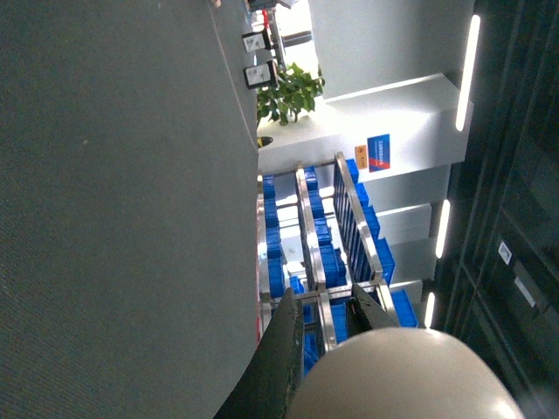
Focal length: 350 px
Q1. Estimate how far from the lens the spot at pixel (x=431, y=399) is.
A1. That's 6.6 cm.

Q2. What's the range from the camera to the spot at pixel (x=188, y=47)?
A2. Approximately 75.7 cm.

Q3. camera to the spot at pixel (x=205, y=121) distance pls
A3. Estimated at 77.3 cm.

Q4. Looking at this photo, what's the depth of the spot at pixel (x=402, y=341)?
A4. Roughly 7.9 cm.

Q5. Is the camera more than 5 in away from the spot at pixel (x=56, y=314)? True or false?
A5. true

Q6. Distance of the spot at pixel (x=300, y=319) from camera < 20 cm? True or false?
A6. true

